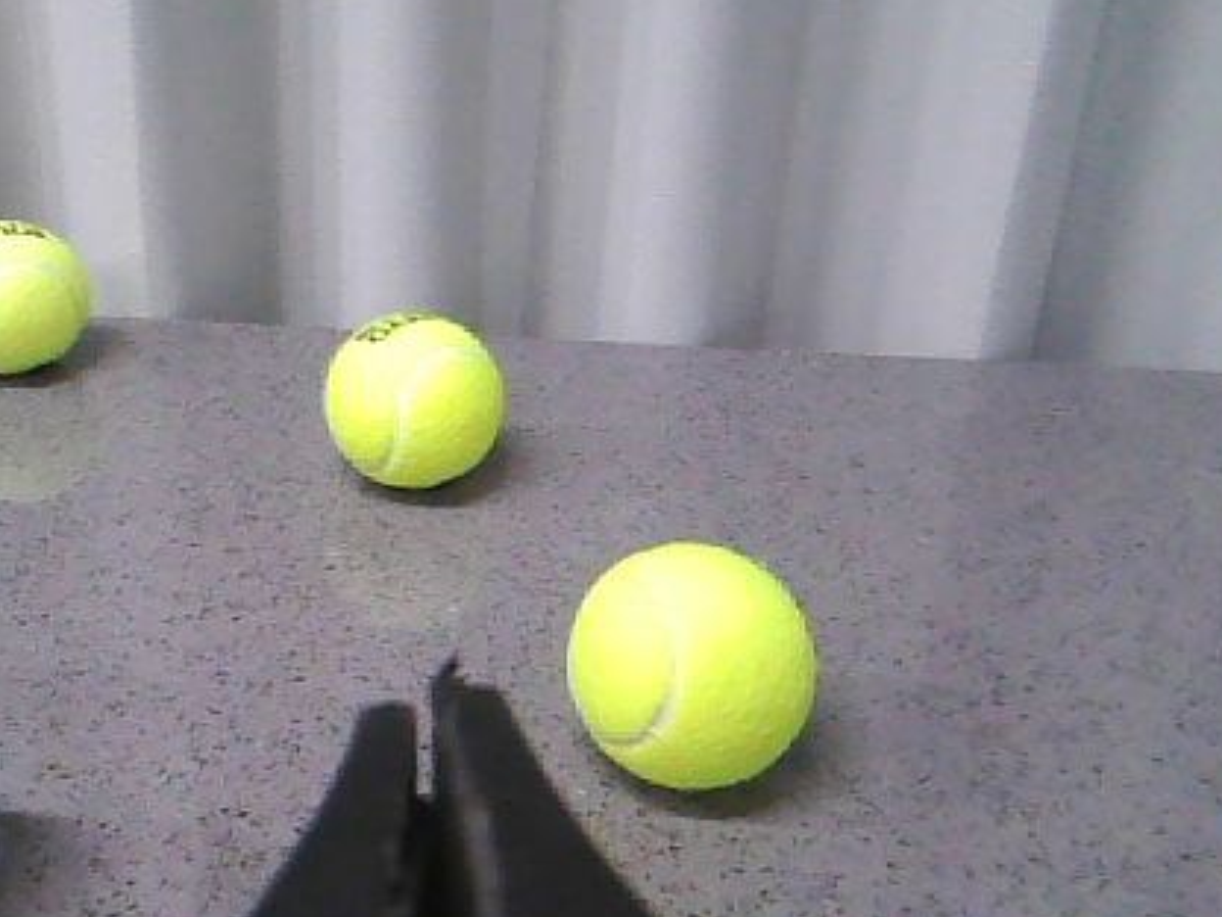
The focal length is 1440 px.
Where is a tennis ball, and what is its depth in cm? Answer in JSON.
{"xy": [688, 648], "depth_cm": 37.4}
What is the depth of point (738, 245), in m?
0.682
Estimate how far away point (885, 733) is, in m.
0.427
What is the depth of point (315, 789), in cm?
40.1
